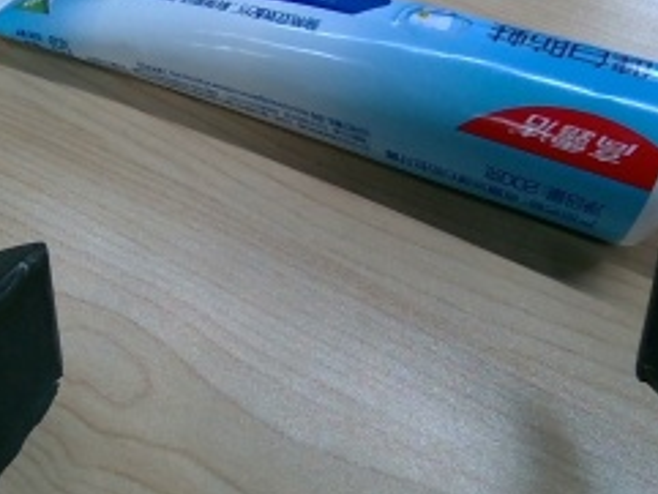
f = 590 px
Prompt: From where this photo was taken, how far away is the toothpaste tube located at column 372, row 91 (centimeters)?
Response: Estimated at 12.9 cm.

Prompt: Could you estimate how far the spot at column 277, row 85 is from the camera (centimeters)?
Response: About 13.7 cm from the camera.

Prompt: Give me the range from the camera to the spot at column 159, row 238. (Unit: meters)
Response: Its depth is about 0.139 m.

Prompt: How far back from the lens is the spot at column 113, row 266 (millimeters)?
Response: I'd estimate 135 mm.

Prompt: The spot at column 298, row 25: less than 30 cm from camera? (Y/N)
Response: Y.

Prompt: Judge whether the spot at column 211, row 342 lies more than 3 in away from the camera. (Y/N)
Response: Y.

